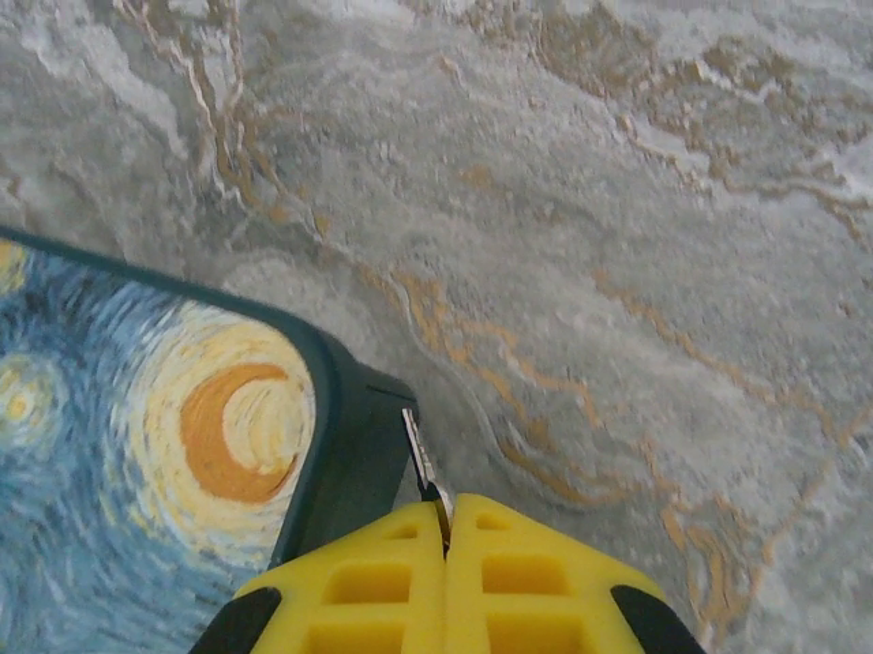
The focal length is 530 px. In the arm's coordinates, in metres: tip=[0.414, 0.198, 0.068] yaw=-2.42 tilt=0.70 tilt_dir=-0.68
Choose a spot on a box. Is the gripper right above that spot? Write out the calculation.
Box: pixel (123, 450)
Going straight down, the gripper lands at: (470, 504)
Gap right in the image ≈ -0.054 m
Gap up in the image ≈ 0.013 m
Image right, in the arm's axes = (cos(yaw), sin(yaw)) = (cos(-2.42), sin(-2.42)) = (-0.751, -0.661)
Image up, in the arm's axes = (-sin(yaw), cos(yaw)) = (0.661, -0.751)
Move = gap right · image right + gap up · image up = -0.054 · (-0.751, -0.661) + 0.013 · (0.661, -0.751) = (0.049, 0.026) m
New position = tip + move = (0.414, 0.198) + (0.049, 0.026) = (0.463, 0.224) m
Distance to move = √(0.049² + 0.026²) = 0.055 m
Lined up (within 0.02 m)? 0.055 ≥ 0.02, so no
